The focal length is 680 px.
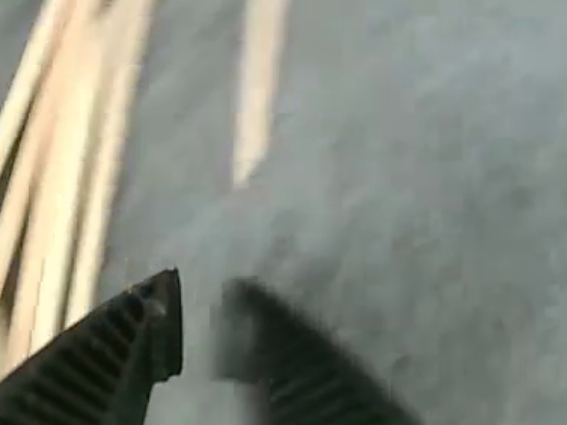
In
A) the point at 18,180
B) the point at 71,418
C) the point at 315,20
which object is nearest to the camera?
the point at 71,418

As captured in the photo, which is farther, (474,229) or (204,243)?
(474,229)

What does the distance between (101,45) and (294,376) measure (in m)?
0.129

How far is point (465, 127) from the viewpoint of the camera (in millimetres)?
226

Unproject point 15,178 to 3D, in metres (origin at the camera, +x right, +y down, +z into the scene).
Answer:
(-0.075, -0.009, 0.185)

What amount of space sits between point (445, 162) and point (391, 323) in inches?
2.15

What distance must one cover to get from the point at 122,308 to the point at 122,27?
4.34 inches

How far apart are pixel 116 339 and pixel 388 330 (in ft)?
0.408

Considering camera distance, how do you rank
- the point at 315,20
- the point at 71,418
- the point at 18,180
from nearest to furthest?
the point at 71,418 < the point at 18,180 < the point at 315,20

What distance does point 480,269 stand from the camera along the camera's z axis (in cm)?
22.6

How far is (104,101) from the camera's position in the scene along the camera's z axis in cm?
19.3

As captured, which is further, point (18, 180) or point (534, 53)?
point (534, 53)

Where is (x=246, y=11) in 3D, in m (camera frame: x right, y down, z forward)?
(-0.011, -0.062, 0.207)

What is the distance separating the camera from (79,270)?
7.38 inches

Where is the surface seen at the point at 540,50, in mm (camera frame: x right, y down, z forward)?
(87, -55, 236)

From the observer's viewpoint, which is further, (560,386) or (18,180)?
(560,386)

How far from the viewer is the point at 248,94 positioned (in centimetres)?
20.5

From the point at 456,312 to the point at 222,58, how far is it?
109 millimetres

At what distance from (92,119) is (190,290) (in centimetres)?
5.7

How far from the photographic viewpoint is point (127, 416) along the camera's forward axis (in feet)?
0.326

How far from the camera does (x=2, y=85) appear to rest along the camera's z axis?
0.640ft

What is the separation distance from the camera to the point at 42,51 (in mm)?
190

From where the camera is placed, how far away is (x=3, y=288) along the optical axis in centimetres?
18.2
